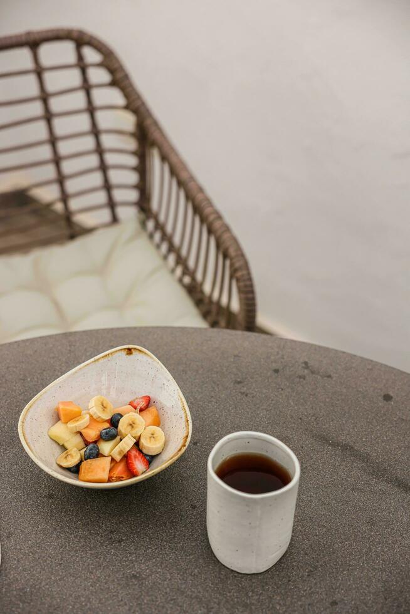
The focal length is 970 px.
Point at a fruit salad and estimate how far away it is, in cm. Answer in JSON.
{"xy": [107, 438], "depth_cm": 91.6}
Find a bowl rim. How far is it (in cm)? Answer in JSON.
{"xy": [107, 484], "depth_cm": 86.6}
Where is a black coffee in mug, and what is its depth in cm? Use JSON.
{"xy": [252, 473], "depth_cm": 85.2}
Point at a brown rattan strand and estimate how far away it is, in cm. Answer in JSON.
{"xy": [96, 133], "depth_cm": 165.0}
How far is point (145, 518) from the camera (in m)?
0.892
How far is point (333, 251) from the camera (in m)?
1.748
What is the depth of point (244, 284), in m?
1.280
